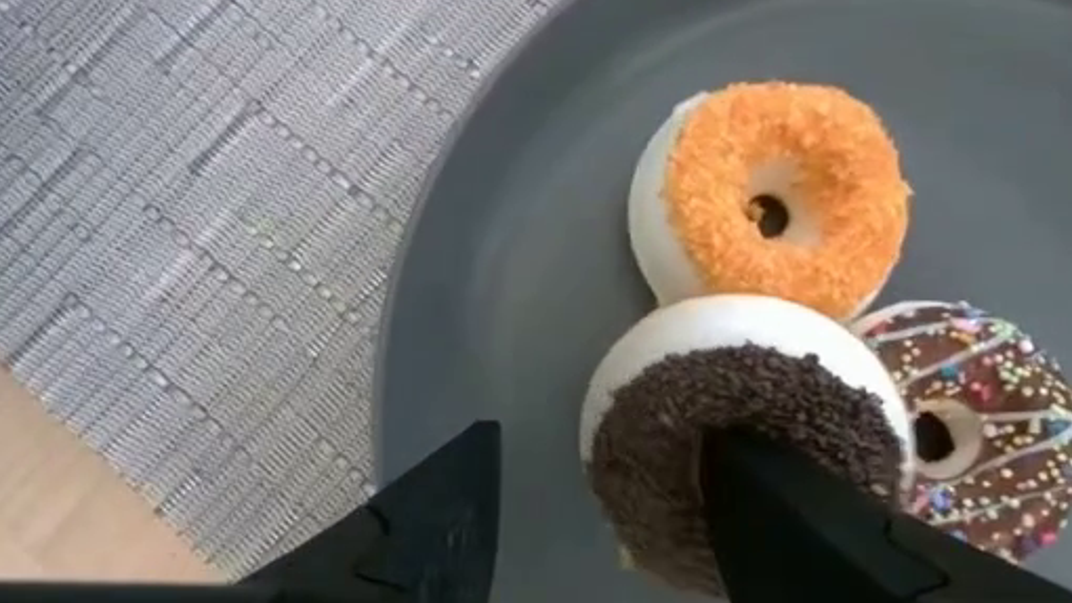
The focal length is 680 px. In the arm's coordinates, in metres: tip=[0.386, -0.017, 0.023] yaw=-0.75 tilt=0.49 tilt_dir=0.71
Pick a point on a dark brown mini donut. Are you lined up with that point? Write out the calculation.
Dark brown mini donut: at (650, 454)
Spot straight below the gripper: (582, 450)
Offset right in the image ≈ 0.008 m
Offset up in the image ≈ 0.000 m
Image right, in the arm's axes = (cos(yaw), sin(yaw)) = (cos(-0.75), sin(-0.75)) = (0.732, -0.682)
Image up, in the arm's axes = (-sin(yaw), cos(yaw)) = (0.682, 0.732)
Move = offset right × image right + offset up × image up = 0.008 × (0.732, -0.682) + 0.000 × (0.682, 0.732) = (0.006, -0.005) m
Goal = tip + move = (0.386, -0.017) + (0.006, -0.005) = (0.392, -0.022) m
Distance to move = √(0.006² + (-0.005)²) = 0.008 m
Lined up (within 0.02 m)? 0.008 < 0.02, so yes
